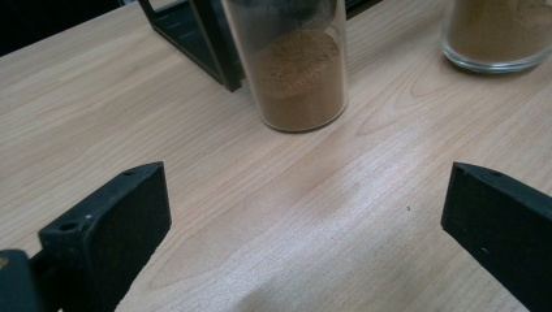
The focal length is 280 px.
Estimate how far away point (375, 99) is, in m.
0.168
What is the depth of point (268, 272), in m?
0.112
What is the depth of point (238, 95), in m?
0.198
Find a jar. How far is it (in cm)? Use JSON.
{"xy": [288, 31], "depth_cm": 12.1}
